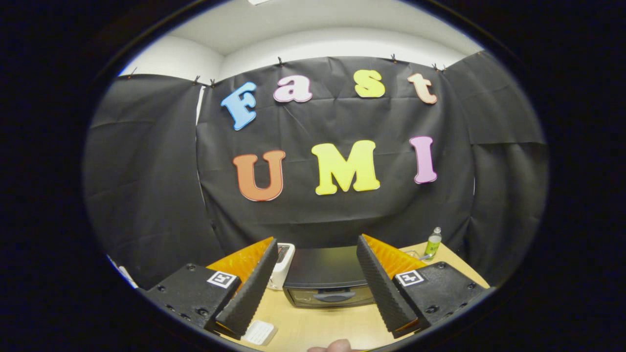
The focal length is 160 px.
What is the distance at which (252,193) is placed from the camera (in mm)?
799

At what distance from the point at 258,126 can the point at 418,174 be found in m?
0.94

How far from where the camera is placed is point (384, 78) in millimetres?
710

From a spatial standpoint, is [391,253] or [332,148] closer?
[391,253]

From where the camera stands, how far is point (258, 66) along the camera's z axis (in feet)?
2.46

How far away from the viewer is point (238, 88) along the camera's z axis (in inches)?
30.51

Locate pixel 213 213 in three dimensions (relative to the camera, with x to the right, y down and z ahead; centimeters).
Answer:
(-63.4, 24.8, 78.3)

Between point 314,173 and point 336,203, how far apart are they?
20.9cm

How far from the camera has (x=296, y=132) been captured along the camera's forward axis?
791 mm

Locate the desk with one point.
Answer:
[337,327]

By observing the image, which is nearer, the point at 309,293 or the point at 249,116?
the point at 309,293

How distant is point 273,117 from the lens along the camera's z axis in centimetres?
79.0

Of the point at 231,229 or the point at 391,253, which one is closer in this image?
the point at 391,253

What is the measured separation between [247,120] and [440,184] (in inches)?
47.91

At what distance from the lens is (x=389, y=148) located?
0.76 metres

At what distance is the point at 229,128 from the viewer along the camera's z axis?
809 millimetres

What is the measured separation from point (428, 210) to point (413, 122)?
0.59m

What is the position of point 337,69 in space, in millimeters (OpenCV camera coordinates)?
(119, -761, 722)
